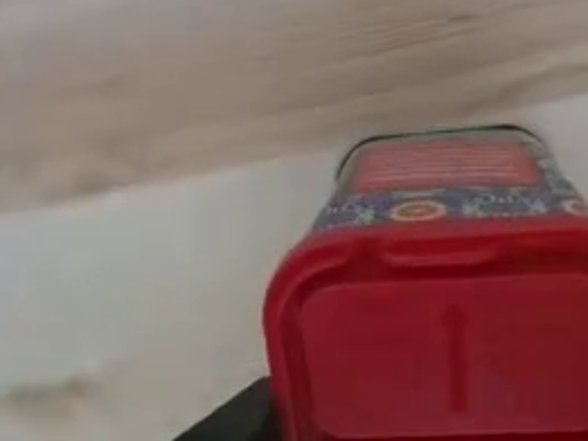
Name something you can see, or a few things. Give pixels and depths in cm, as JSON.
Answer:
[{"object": "red lid", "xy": [458, 437], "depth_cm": 8.6}]

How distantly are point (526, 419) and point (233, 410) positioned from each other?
3.6 centimetres

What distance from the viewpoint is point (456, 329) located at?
0.269ft

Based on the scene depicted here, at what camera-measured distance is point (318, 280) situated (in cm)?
8.5

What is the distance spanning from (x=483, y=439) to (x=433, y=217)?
0.028 m

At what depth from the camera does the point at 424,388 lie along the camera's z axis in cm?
8.5

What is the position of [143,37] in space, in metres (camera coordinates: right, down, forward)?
(-0.031, -0.038, 0.162)

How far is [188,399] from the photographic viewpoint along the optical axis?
18.6 cm

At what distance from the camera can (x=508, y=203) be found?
3.54 inches

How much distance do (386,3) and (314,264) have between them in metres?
0.085

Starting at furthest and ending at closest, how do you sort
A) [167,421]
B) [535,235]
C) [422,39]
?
[167,421] → [422,39] → [535,235]

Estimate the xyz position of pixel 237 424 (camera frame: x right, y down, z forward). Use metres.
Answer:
(-0.006, 0.024, 0.086)

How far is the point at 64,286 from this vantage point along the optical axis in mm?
181

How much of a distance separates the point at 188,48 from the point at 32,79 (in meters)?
0.035

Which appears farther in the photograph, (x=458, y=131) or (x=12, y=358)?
(x=12, y=358)

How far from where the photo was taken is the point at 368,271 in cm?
8.3

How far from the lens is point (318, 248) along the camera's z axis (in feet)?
0.279

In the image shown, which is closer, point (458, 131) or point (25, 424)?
point (458, 131)
